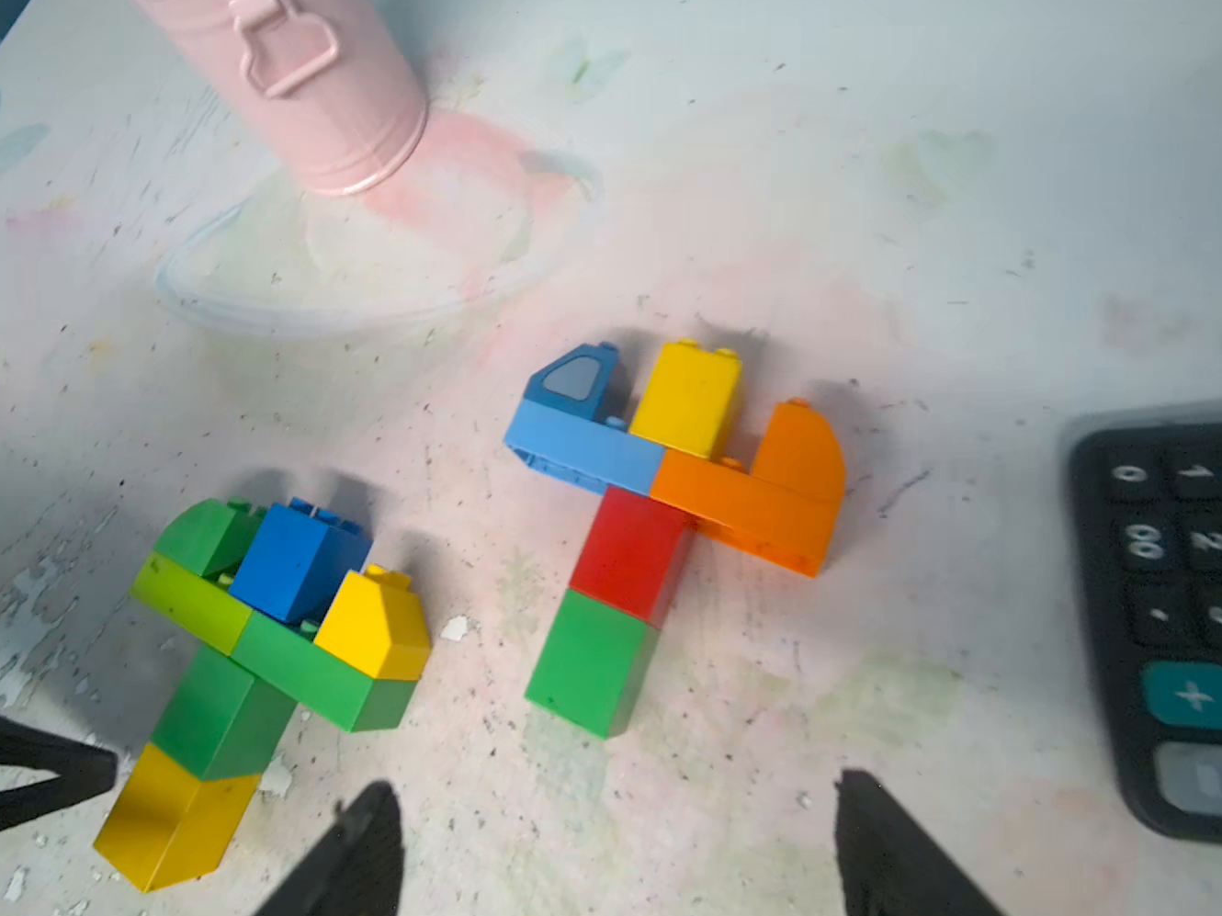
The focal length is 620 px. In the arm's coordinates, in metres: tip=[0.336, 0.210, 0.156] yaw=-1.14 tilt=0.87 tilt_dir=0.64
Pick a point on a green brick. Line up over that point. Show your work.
Green brick: pixel (597, 650)
Going straight down, the gripper lands at: (704, 757)
Gap right in the picture ~ -0.032 m
Gap up in the picture ~ 0.032 m
Picture right, in the arm's axes = (cos(yaw), sin(yaw)) = (cos(-1.14), sin(-1.14)) = (0.418, -0.909)
Picture up, in the arm's axes = (-sin(yaw), cos(yaw)) = (0.909, 0.418)
Move = gap right * picture right + gap up * picture up = -0.032 * (0.418, -0.909) + 0.032 * (0.909, 0.418) = (0.016, 0.042) m
Goal = tip + move = (0.336, 0.210) + (0.016, 0.042) = (0.352, 0.252) m
Distance to move = sqrt(0.016**2 + 0.042**2) = 0.045 m
Lined up before moving (within 0.02 m)? 0.045 >= 0.02, so no
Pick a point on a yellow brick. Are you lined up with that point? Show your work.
Yellow brick: pixel (689, 404)
Going straight down, the gripper lands at: (704, 757)
Gap right in the picture ~ 0.004 m
Gap up in the picture ~ 0.117 m
Picture right, in the arm's axes = (cos(yaw), sin(yaw)) = (cos(-1.14), sin(-1.14)) = (0.418, -0.909)
Picture up, in the arm's axes = (-sin(yaw), cos(yaw)) = (0.909, 0.418)
Move = gap right * picture right + gap up * picture up = 0.004 * (0.418, -0.909) + 0.117 * (0.909, 0.418) = (0.108, 0.045) m
Goal = tip + move = (0.336, 0.210) + (0.108, 0.045) = (0.444, 0.255) m
Distance to move = sqrt(0.108**2 + 0.045**2) = 0.117 m
Lined up (within 0.02 m)? 0.117 >= 0.02, so no
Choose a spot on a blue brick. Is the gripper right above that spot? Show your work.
Blue brick: pixel (310, 547)
Going straight down, the gripper lands at: (704, 757)
Gap right in the picture ~ -0.155 m
Gap up in the picture ~ 0.071 m
Picture right, in the arm's axes = (cos(yaw), sin(yaw)) = (cos(-1.14), sin(-1.14)) = (0.418, -0.909)
Picture up, in the arm's axes = (-sin(yaw), cos(yaw)) = (0.909, 0.418)
Move = gap right * picture right + gap up * picture up = -0.155 * (0.418, -0.909) + 0.071 * (0.909, 0.418) = (0.000, 0.171) m
Goal = tip + move = (0.336, 0.210) + (0.000, 0.171) = (0.336, 0.381) m
Distance to move = sqrt(0.000**2 + 0.171**2) = 0.171 m
Lined up (within 0.02 m)? 0.171 >= 0.02, so no
